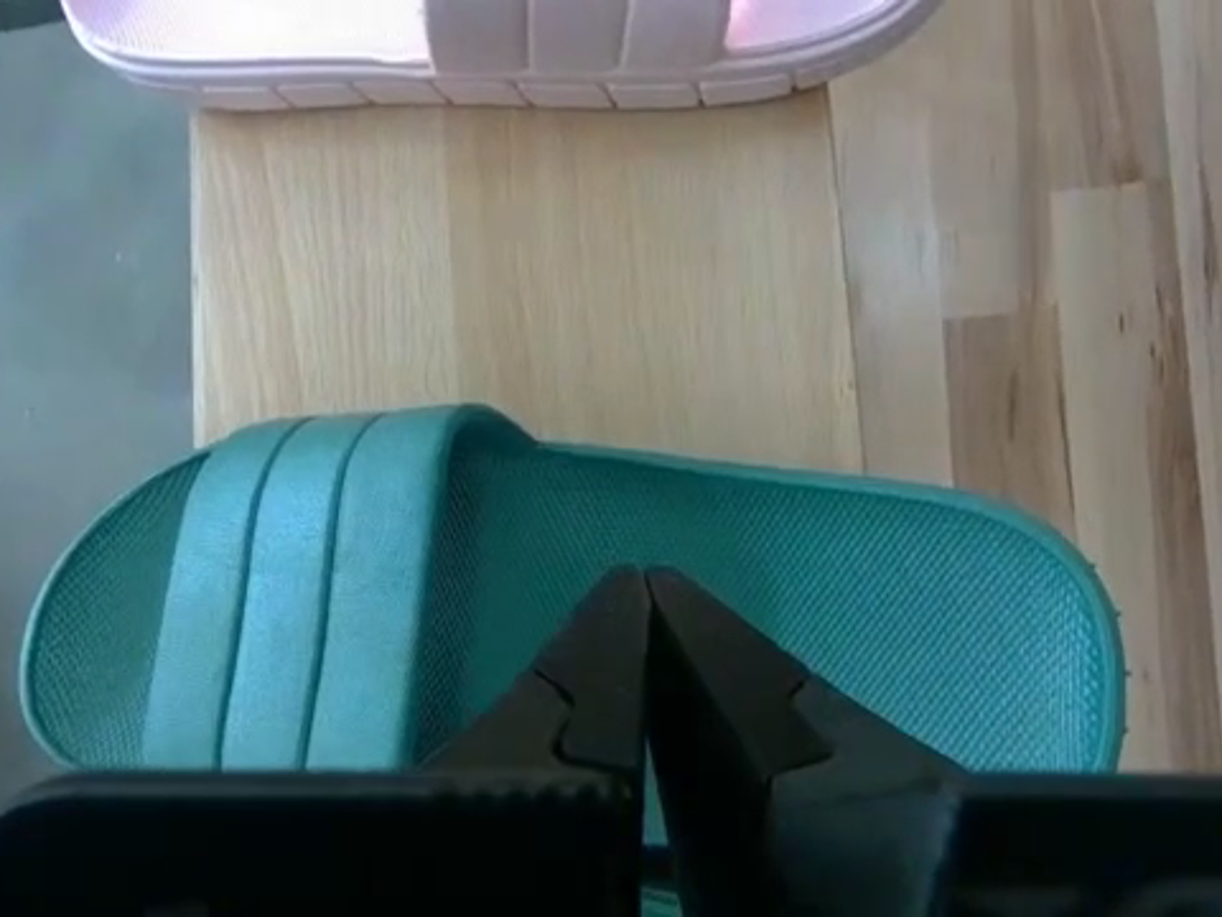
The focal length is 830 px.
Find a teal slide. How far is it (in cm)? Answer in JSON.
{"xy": [306, 599], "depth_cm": 16.8}
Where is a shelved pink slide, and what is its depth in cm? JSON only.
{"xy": [250, 62], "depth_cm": 22.5}
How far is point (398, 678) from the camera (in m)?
0.158
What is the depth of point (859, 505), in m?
0.173
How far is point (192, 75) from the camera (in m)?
0.226
